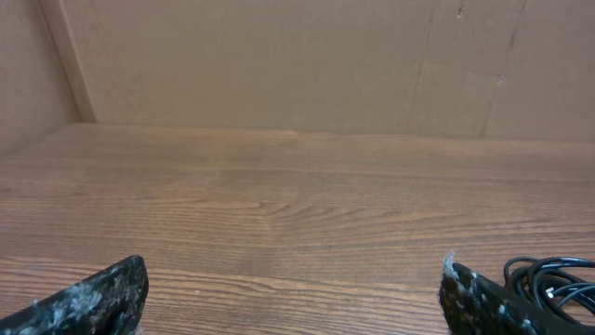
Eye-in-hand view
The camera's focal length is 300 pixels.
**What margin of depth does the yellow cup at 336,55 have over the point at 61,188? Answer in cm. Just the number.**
no yellow cup in view

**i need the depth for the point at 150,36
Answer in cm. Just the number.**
56.7

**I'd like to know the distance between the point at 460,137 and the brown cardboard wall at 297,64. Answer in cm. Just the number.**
34.9

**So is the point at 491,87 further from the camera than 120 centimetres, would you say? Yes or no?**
no

